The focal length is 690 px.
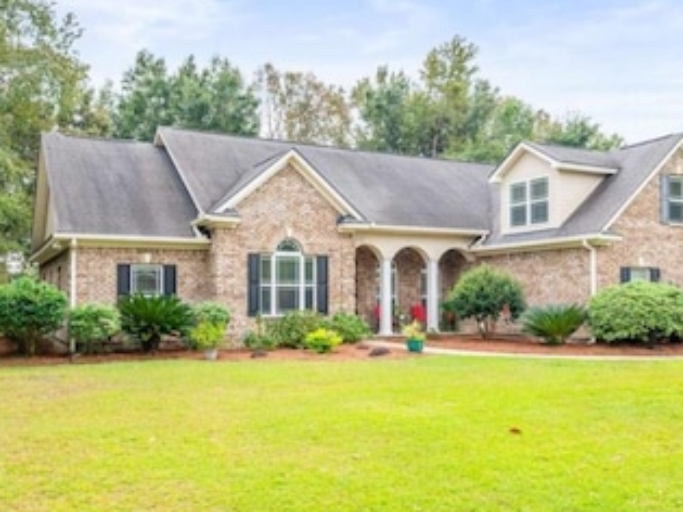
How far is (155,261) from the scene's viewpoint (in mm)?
18509

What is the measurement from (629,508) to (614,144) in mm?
39793

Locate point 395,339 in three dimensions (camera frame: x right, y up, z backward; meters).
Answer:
(1.62, -2.55, -20.68)

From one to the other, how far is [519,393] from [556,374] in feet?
8.30

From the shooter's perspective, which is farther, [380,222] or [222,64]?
[222,64]

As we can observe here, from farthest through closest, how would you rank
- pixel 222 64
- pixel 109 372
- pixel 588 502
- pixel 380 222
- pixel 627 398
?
pixel 222 64, pixel 380 222, pixel 109 372, pixel 627 398, pixel 588 502

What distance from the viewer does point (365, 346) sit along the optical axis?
17891 mm

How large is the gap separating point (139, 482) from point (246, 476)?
35.9 inches

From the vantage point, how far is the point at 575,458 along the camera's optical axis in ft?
21.8

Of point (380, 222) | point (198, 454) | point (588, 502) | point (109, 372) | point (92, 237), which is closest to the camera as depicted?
point (588, 502)

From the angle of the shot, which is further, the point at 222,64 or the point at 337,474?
the point at 222,64

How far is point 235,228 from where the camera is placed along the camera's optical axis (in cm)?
1848

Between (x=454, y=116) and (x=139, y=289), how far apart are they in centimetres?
2995

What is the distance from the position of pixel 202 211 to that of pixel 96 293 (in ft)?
11.7

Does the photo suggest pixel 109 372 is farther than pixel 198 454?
Yes

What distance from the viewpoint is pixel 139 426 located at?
7981mm

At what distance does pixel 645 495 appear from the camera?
222 inches

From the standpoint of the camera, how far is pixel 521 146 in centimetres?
2226

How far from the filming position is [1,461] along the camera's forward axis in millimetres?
6447

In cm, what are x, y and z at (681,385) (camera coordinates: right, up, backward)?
(541, -207, -1101)

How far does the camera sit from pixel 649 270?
69.1 feet

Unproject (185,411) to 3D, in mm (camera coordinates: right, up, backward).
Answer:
(-2065, -2053, -8912)

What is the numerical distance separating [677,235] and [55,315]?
18143mm
